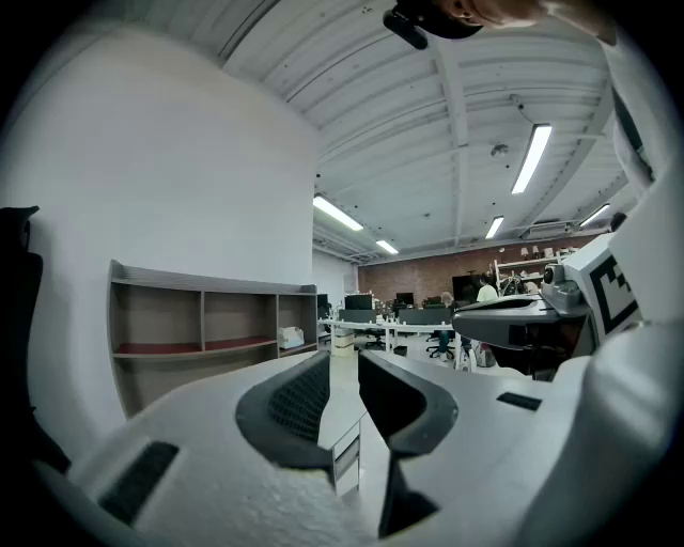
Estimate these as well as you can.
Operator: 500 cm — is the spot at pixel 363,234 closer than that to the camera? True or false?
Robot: true
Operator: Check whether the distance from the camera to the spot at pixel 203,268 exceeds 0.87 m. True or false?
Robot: false
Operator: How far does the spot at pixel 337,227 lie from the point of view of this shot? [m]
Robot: 3.605 m
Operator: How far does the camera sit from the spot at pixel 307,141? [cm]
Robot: 114.7 cm
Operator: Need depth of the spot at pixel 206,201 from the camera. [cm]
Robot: 54.1 cm
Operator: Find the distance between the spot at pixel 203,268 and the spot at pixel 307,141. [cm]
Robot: 129.4 cm
